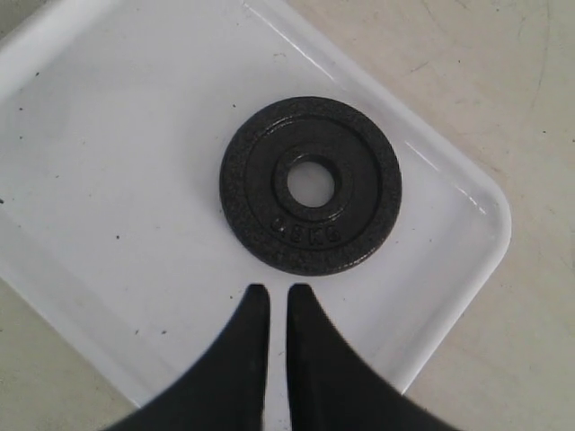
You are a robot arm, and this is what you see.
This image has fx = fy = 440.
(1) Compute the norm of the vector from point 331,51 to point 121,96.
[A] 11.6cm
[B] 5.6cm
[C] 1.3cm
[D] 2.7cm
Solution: [A] 11.6cm
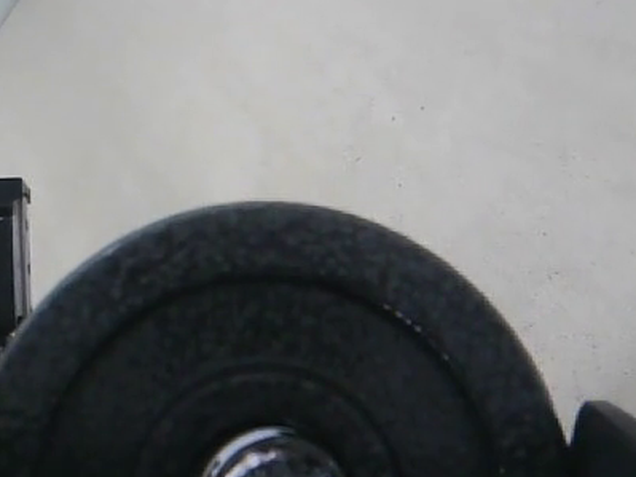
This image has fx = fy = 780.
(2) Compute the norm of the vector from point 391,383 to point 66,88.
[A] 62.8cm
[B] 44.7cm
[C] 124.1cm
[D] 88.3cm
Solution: [A] 62.8cm
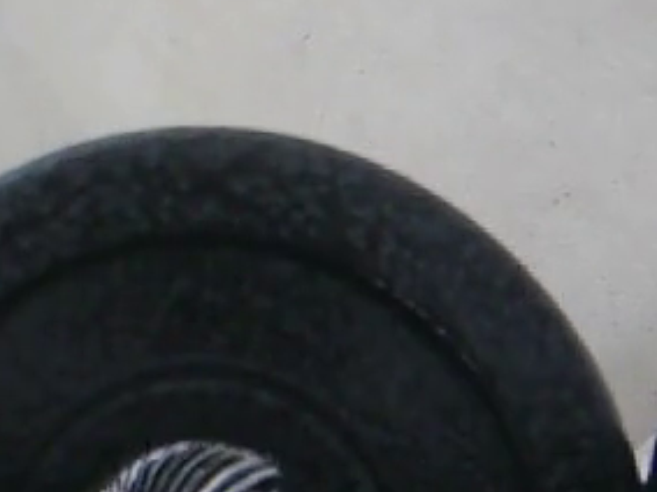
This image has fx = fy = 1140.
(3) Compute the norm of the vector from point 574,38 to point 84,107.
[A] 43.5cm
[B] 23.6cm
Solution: [B] 23.6cm
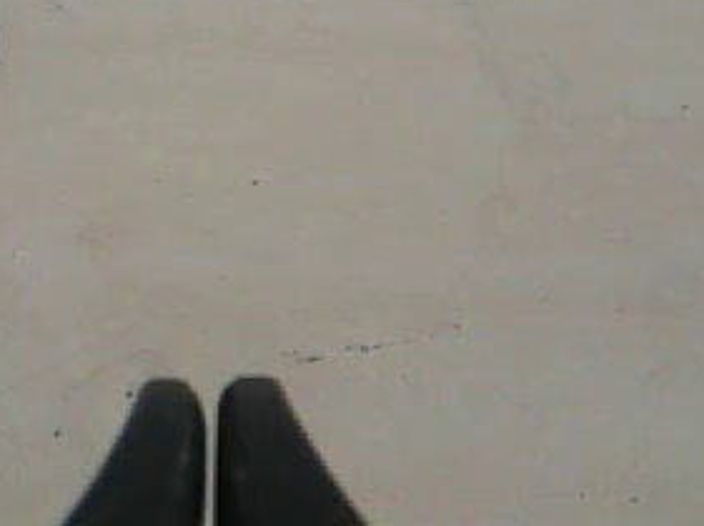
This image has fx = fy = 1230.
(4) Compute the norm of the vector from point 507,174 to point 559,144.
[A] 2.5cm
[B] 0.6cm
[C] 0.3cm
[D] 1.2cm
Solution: [A] 2.5cm
